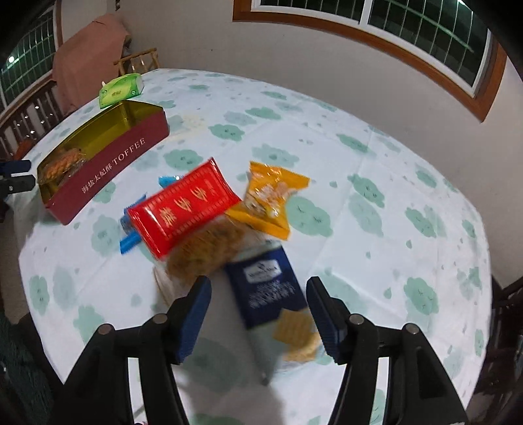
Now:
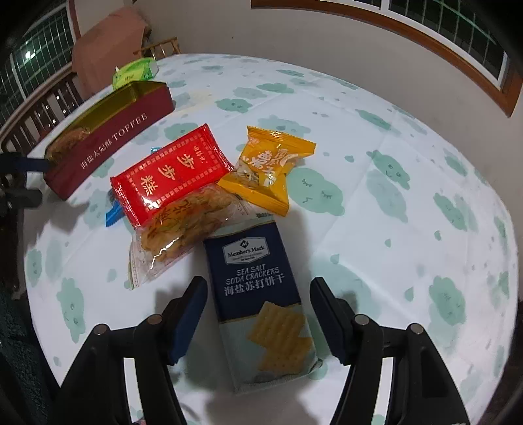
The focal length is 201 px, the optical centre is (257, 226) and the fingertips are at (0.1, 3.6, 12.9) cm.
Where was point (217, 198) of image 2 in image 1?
[234, 229]
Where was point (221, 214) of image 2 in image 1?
[239, 242]
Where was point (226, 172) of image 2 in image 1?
[234, 202]
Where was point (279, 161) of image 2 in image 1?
[281, 194]
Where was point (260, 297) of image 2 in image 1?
[278, 306]
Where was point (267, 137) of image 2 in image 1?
[267, 172]
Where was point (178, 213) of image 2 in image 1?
[203, 244]
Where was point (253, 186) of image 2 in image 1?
[259, 216]
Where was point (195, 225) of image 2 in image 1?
[219, 253]
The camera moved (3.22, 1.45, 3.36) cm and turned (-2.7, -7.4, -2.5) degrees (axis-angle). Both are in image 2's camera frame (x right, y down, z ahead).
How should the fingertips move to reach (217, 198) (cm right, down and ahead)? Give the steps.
Same point in image 1: (234, 229)
Lens distortion: small
Corrected for the turn = (234, 229) rotated by (2.7, 7.4, 2.5) degrees = (260, 219)
Disparity in x = 260 − 217 = 43 px
Pixels from centre = 260 − 257 = 3 px
Depth = (focal length × move right − pixels from centre × move ahead) ÷ disparity = (201 × 3.22 − 3 × 3.36) ÷ 43 = (647.22 − 10.08) ÷ 43 = 637.14 ÷ 43 = 14.8 cm
Right of the camera ≈ -3.1 cm
Down from the camera ≈ -2.1 cm
From the fingertips = (right, down, depth) − fingertips = (-3.1, -2.1, 14.8) − (0.1, 3.6, 12.9) = (-3.2, -5.7, 1.9) cm
Between the fingers? no
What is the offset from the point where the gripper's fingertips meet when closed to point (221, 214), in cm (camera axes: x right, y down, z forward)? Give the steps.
Same point in image 1: (239, 242)
Lens distortion: small
Corrected for the turn = (239, 242) rotated by (2.7, 7.4, 2.5) degrees = (265, 232)
Disparity in x = 265 − 221 = 44 px
Pixels from centre = 265 − 257 = 8 px
Depth = (focal length × move right − pixels from centre × move ahead) ÷ disparity = (201 × 3.22 − 8 × 3.36) ÷ 44 = (647.22 − 26.88) ÷ 44 = 620.34 ÷ 44 = 14.1 cm
Right of the camera = (x − centre x) × depth ÷ focal length = (221 − 257) × 14.1 ÷ 201 = -2.5 cm
Down from the camera = (y − centre y) × depth ÷ focal length = (214 − 226) × 14.1 ÷ 201 = -0.8 cm
From the fingertips = (right, down, depth) − fingertips = (-2.5, -0.8, 14.1) − (0.1, 3.6, 12.9) = (-2.6, -4.4, 1.2) cm
Between the fingers? no
